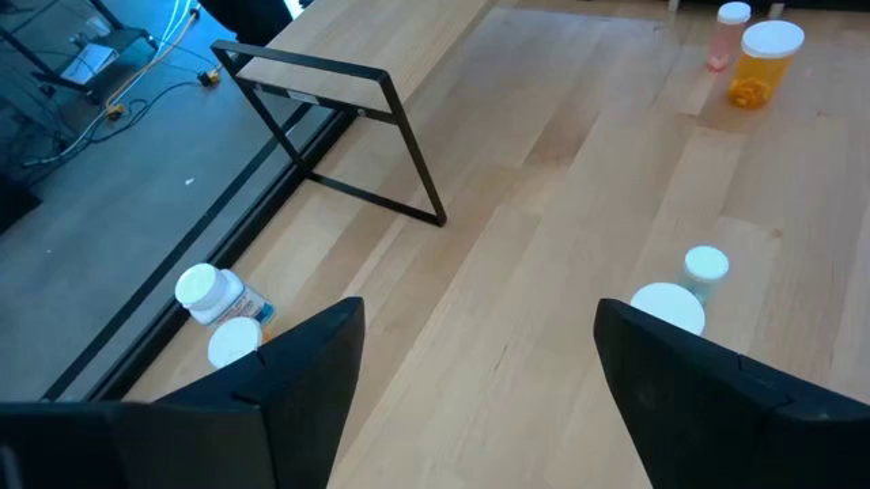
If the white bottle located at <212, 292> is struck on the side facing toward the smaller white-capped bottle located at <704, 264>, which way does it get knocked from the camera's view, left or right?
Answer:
Left.
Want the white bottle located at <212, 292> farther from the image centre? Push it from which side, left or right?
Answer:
Right.
